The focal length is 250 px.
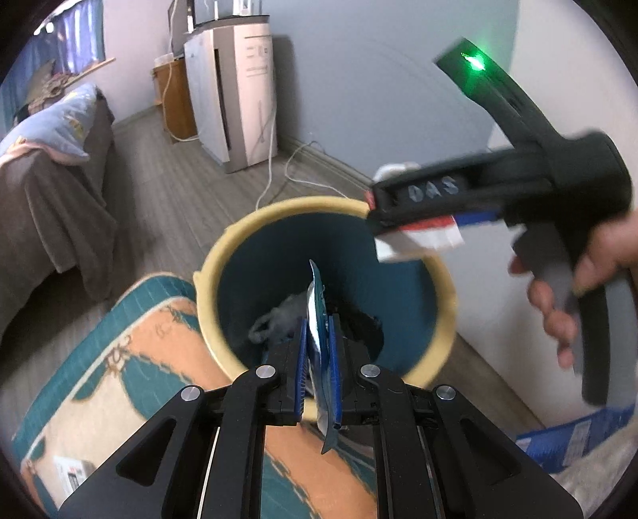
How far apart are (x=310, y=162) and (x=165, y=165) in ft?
2.381

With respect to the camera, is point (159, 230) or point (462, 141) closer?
point (462, 141)

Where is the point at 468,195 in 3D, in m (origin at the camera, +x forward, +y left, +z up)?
(0.082, -0.059, 0.027)

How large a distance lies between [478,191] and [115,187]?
1.371m

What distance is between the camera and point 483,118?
342 millimetres

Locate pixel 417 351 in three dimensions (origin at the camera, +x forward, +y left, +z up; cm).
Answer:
(21.9, -9.7, -8.8)

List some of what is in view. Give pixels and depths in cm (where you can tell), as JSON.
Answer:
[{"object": "bin", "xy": [403, 363]}, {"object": "wood floor", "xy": [191, 192], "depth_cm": 78.6}]

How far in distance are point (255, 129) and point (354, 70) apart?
44.1cm

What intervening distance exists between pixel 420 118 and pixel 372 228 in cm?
47.1

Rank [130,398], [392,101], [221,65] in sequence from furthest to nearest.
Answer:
[221,65] → [392,101] → [130,398]

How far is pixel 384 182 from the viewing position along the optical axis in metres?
0.105

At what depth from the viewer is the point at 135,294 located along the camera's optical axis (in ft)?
0.776

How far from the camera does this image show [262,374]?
0.243 feet

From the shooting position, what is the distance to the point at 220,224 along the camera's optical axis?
67.4 centimetres

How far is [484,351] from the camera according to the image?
415 mm

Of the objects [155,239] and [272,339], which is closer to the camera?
[272,339]

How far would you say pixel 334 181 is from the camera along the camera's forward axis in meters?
0.794

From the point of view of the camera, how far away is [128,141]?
1.300m
